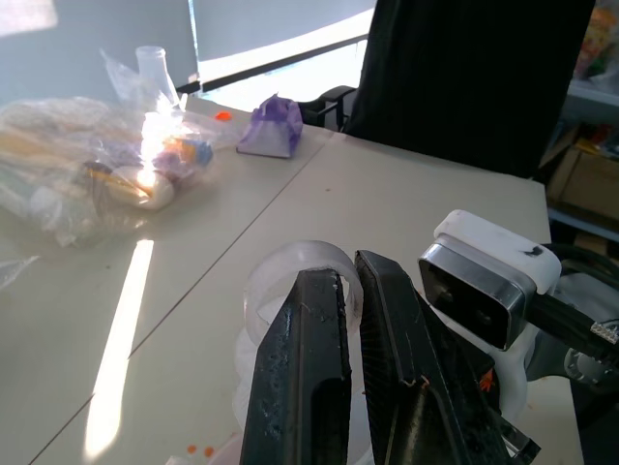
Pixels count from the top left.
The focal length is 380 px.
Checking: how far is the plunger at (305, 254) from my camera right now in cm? 9.3 centimeters
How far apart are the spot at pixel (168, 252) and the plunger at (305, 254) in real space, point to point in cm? 40.1 centimeters
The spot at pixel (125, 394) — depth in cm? 32.0 centimeters
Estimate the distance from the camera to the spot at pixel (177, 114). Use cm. 60.5 centimeters
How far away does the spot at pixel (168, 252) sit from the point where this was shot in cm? 45.7 centimeters
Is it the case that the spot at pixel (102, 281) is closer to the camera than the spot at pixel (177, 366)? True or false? false
